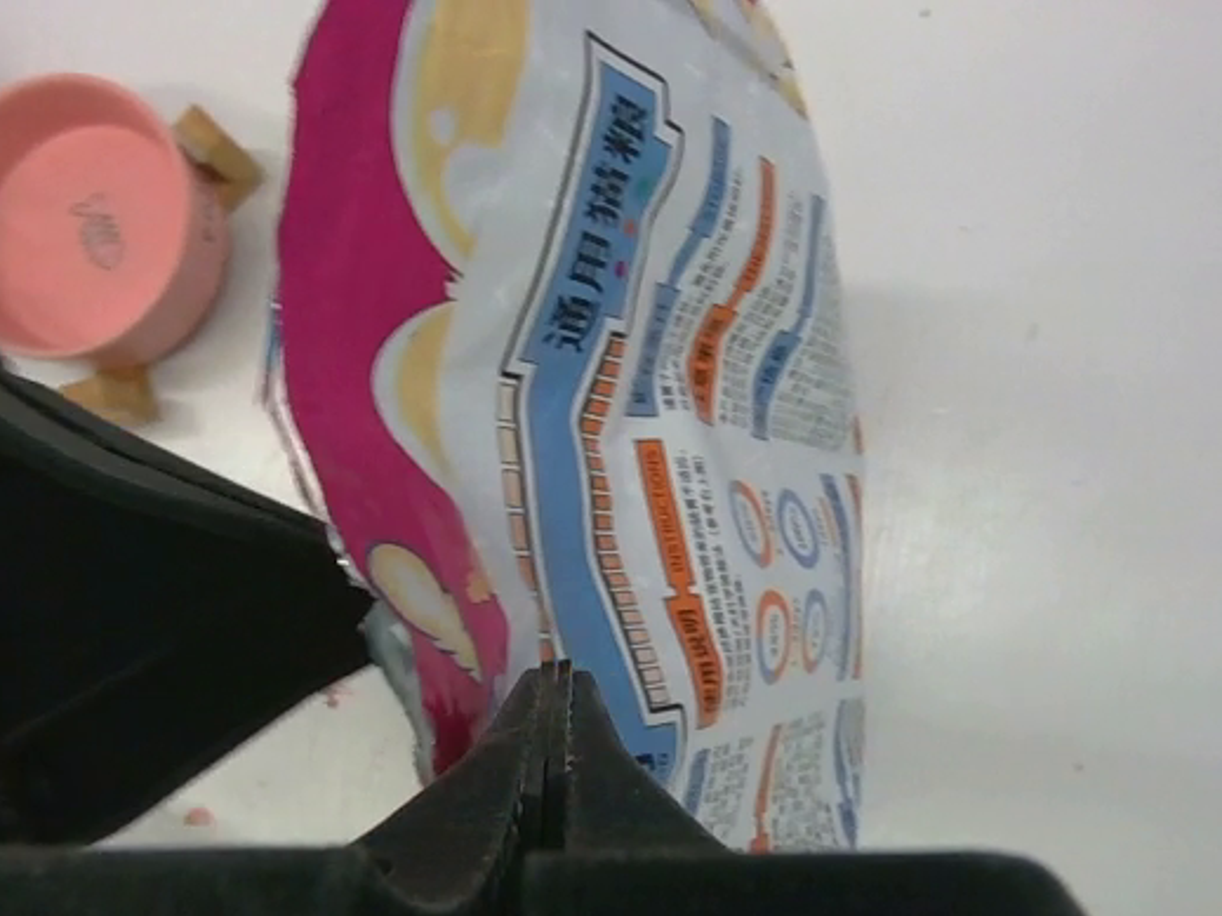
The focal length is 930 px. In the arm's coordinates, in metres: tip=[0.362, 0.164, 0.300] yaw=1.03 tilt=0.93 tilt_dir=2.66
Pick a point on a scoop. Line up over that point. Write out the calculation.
Scoop: at (69, 231)
Spot straight below the gripper: (636, 641)
Gap right in the picture ≈ -0.266 m
Gap up in the picture ≈ 0.198 m
Picture right, in the arm's axes = (cos(yaw), sin(yaw)) = (cos(1.03), sin(1.03)) = (0.515, 0.857)
Picture up, in the arm's axes = (-sin(yaw), cos(yaw)) = (-0.857, 0.515)
Move = gap right * picture right + gap up * picture up = -0.266 * (0.515, 0.857) + 0.198 * (-0.857, 0.515) = (-0.307, -0.126) m
New position = tip + move = (0.362, 0.164) + (-0.307, -0.126) = (0.055, 0.038) m
Distance to move = sqrt((-0.307)^2 + (-0.126)^2) = 0.332 m
Already lined up (within 0.02 m)? 0.332 >= 0.02, so no
